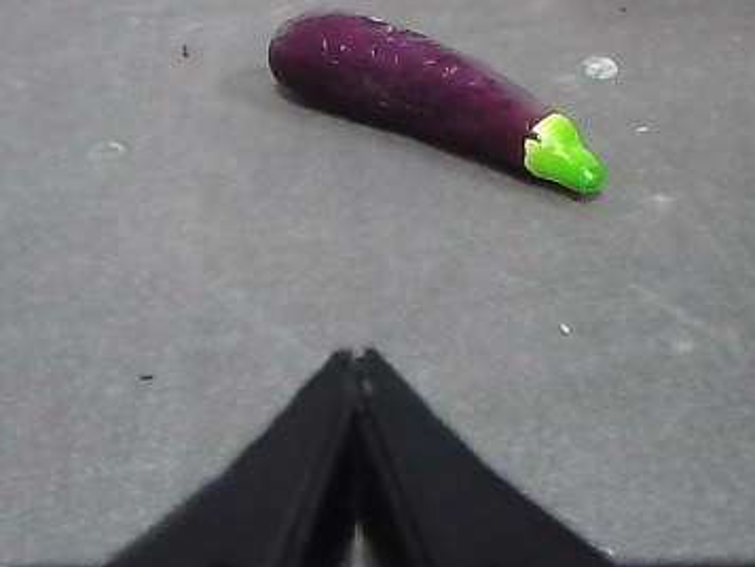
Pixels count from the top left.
From the tips of the fingers, how far is it to the eggplant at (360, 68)? In centimeters, please.
Answer: About 29.5 centimetres.
